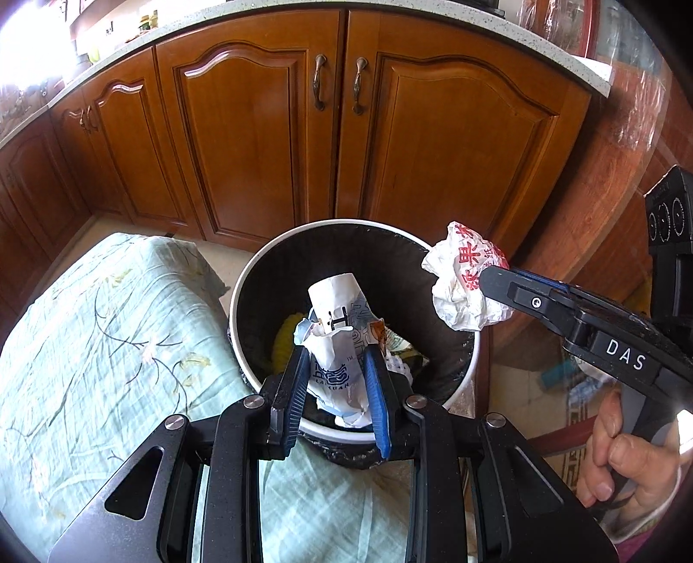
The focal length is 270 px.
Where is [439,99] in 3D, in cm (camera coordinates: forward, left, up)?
(34.8, -18.1, 31.5)

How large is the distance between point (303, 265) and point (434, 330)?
0.150 m

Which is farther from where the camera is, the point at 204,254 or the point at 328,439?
the point at 204,254

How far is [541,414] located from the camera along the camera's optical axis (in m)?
0.497

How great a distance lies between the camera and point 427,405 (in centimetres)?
7.5

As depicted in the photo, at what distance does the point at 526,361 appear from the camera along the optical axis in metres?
0.612

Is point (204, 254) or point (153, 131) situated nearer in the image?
point (153, 131)

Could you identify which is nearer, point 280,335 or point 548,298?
point 548,298

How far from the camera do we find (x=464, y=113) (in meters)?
0.350

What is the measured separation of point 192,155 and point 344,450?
72.2 cm

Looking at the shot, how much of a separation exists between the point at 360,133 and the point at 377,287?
31.9 centimetres

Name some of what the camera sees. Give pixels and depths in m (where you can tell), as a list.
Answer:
- pale green floral cloth [99, 347]
- red wrapper [464, 277]: 0.137 m
- white trash bin [243, 282]: 0.204 m

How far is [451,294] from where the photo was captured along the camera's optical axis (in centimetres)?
14.1

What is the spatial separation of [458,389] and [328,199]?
1.681 ft

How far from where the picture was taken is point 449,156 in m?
0.428

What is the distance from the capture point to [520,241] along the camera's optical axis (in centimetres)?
50.0

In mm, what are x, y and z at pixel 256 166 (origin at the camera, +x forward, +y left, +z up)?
(564, 179, 277)

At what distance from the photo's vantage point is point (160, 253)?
26.7 centimetres
